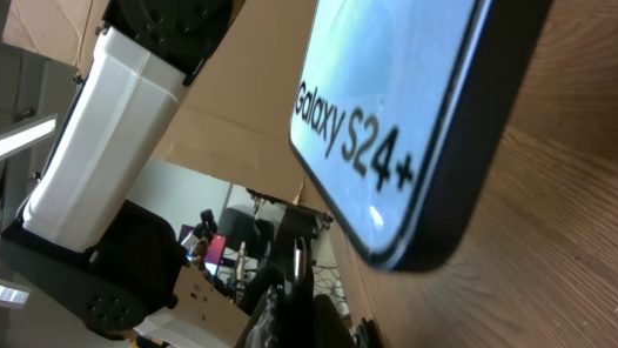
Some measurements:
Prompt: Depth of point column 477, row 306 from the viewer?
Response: About 16.0 inches

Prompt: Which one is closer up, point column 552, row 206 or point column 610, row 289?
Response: Point column 610, row 289

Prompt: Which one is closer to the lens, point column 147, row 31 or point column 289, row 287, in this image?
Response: Point column 289, row 287

